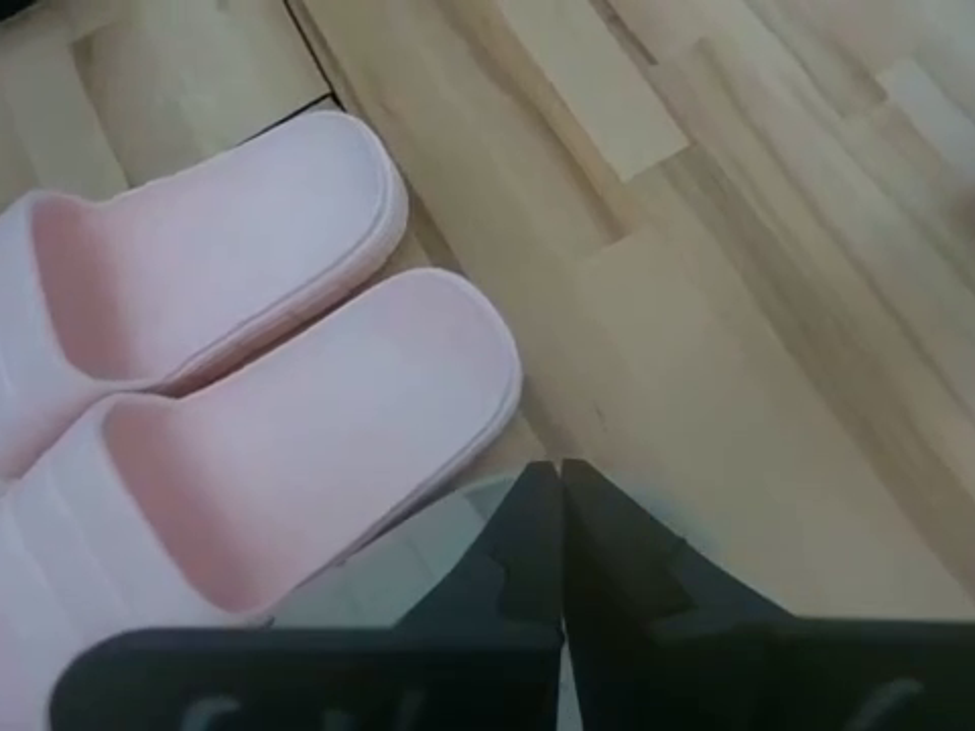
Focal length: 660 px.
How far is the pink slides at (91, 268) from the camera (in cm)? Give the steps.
True size ≈ 9.3 cm
Endpoints: (49, 191), (160, 392)
Apparent size = sqrt((160 - 49)^2 + (392 - 191)^2) = 230 px
Distance = focal length * true size / apparent size = 660 * 9.3 / 230 = 26.7 cm
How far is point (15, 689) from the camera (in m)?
0.233
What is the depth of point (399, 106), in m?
0.364
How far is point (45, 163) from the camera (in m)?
0.381
